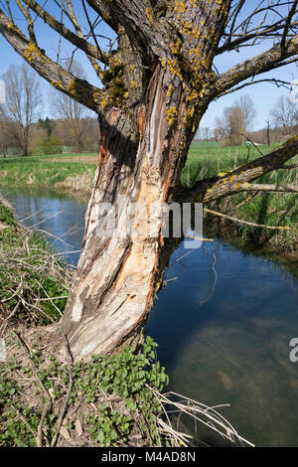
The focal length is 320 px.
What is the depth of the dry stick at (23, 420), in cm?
203.3
